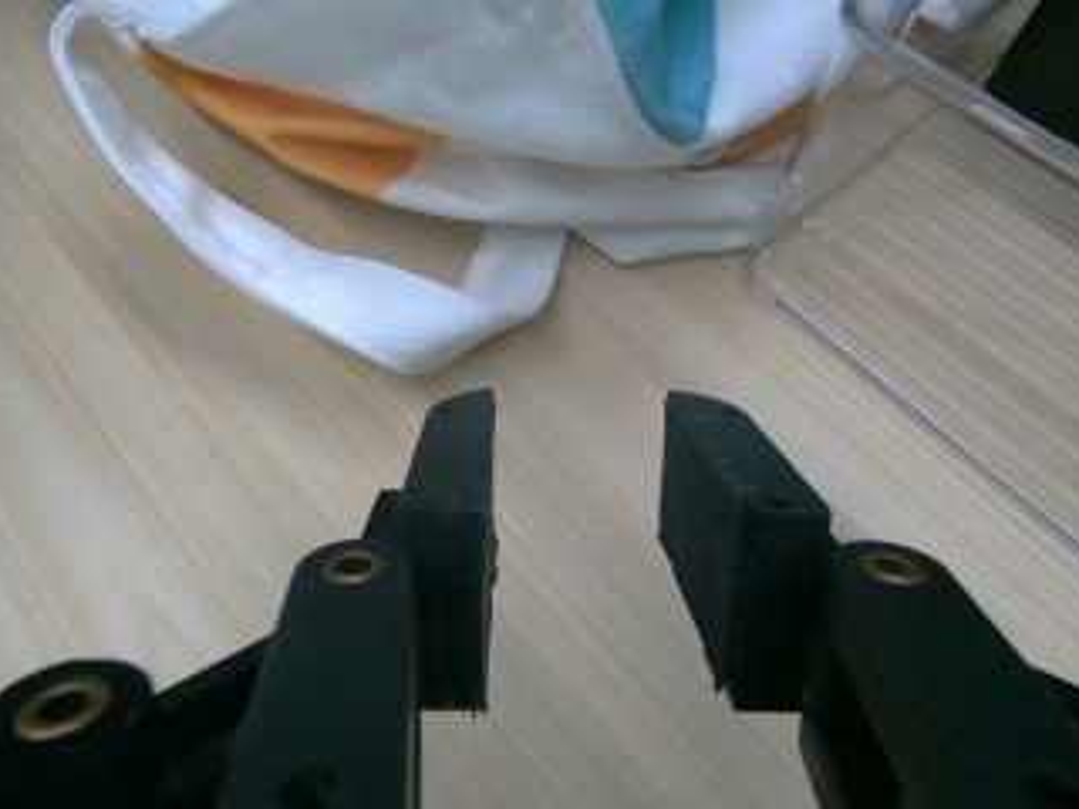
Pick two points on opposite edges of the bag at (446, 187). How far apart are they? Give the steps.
True span ≈ 15.1 cm
Opposite edges: (133, 187), (780, 187)
Span in pixels = 780 − 133 = 647 px
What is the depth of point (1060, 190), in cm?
20.5
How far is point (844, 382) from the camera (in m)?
0.181
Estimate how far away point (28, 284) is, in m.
0.201
